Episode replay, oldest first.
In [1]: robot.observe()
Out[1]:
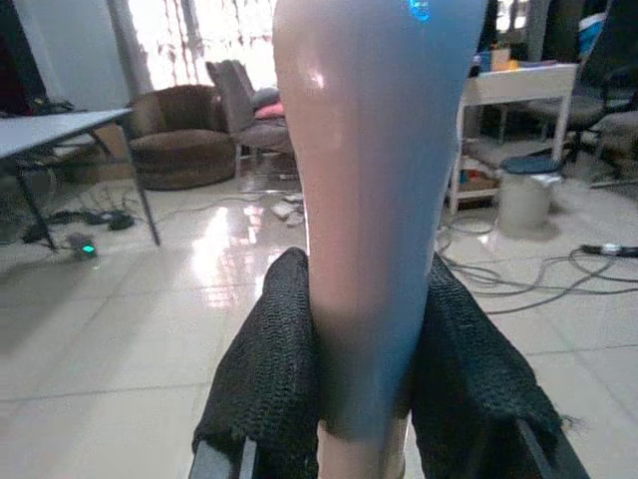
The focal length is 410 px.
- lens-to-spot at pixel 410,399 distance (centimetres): 8
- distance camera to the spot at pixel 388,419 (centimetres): 8
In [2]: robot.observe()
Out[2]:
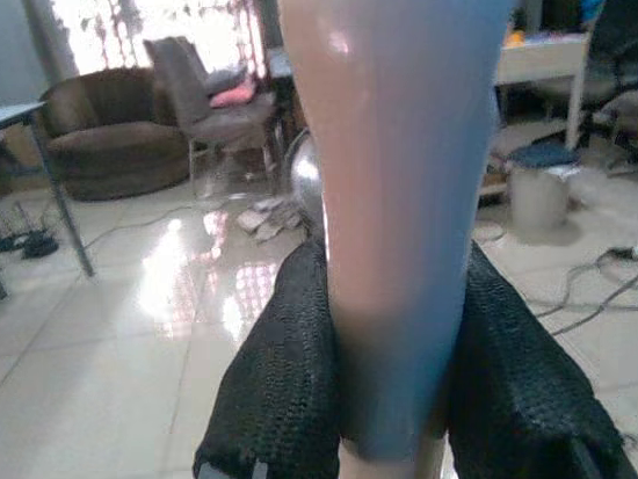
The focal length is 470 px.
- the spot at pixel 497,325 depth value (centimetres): 7
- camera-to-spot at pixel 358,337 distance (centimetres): 7
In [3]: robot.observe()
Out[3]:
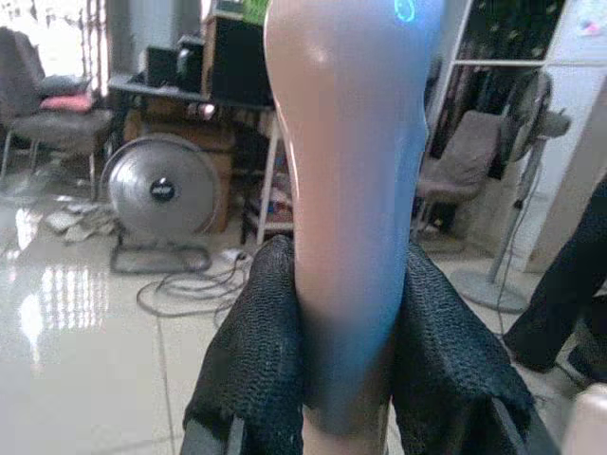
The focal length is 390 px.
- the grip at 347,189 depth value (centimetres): 6
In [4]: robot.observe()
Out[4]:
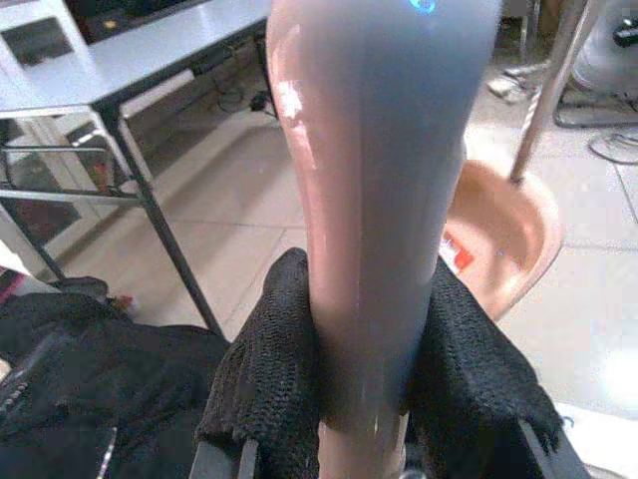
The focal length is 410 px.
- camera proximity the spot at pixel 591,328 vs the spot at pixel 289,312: spot at pixel 289,312
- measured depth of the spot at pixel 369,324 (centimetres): 6
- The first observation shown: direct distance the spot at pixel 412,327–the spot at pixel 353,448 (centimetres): 3
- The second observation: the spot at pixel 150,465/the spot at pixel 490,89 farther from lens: spot at pixel 150,465
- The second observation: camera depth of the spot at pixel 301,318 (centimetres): 7
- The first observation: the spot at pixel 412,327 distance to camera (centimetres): 7
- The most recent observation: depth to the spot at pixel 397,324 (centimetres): 6
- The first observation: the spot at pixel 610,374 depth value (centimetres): 103
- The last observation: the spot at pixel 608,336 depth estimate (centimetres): 84
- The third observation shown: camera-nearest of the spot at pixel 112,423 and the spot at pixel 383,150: spot at pixel 383,150
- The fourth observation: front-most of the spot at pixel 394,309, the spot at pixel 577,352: spot at pixel 394,309
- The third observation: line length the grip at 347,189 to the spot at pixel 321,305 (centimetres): 2
